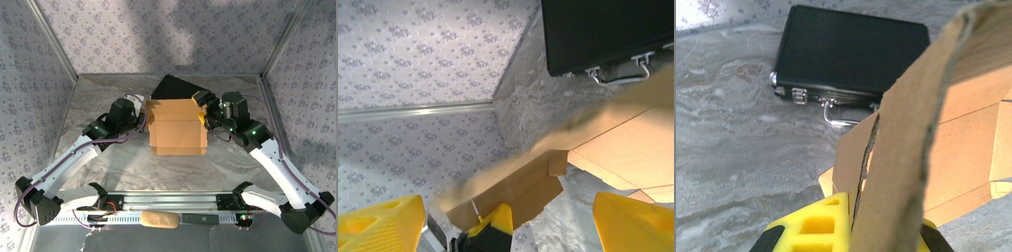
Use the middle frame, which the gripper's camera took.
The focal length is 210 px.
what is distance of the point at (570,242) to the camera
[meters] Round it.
0.56 meters
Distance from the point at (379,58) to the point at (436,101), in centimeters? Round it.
30 centimeters
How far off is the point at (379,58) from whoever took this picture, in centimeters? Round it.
59 centimeters
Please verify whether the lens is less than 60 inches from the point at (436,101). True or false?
true
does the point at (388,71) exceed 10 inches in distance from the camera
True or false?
true
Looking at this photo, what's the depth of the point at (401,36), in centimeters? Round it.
55 centimeters
